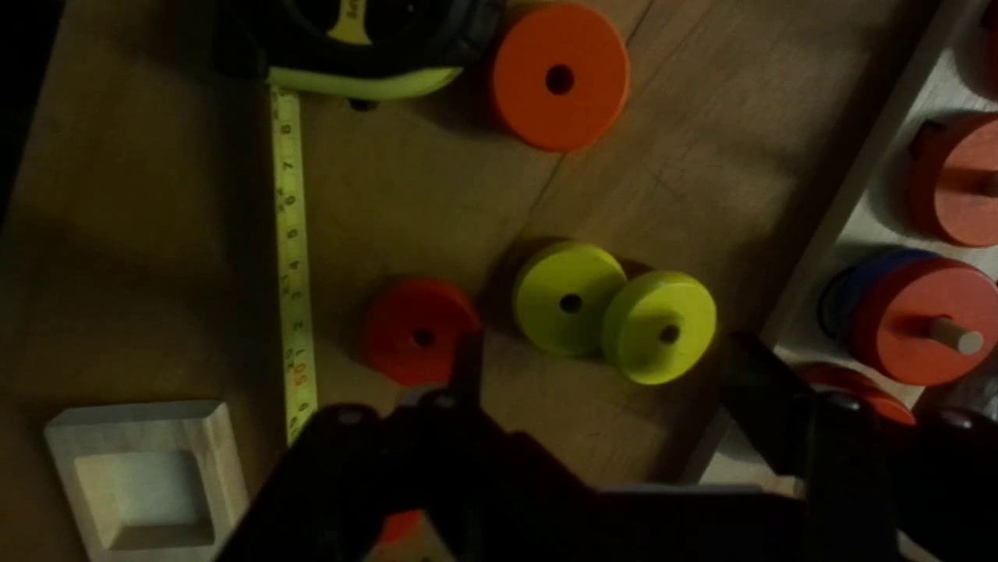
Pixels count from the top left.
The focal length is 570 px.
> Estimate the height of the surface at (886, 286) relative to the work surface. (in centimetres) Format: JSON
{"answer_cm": 3}
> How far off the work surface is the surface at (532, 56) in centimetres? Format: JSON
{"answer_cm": 2}
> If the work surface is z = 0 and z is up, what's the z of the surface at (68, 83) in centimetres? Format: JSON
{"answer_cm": 0}
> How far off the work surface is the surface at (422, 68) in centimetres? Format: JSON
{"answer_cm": 3}
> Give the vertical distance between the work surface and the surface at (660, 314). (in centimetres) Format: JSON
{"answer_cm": 2}
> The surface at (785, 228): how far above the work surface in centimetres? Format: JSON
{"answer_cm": 0}
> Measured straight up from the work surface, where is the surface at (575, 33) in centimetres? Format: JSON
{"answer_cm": 2}
